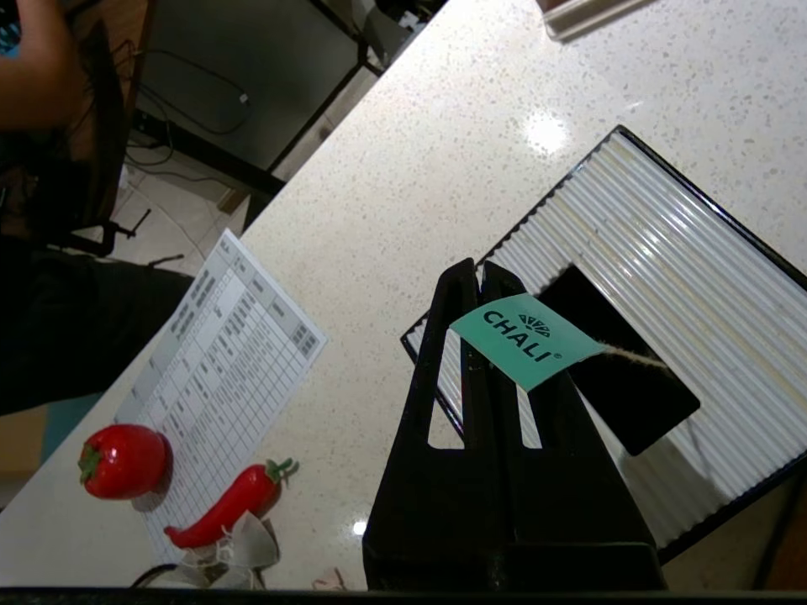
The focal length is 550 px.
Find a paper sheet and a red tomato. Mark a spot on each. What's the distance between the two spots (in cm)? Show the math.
Paper sheet: pixel (242, 343), depth ≈ 54.5 cm
Red tomato: pixel (123, 456), depth ≈ 52.5 cm
Offset in the image plane ≈ 15.5 cm
Depth offset = 54.5 - 52.5 = 2.0 cm
Total distance = √(offset in the image plane² + depth offset²) = √(15.5² + 2.0²) = 15.6 cm
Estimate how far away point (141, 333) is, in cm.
88.6
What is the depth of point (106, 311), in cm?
83.7
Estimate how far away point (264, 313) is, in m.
0.54
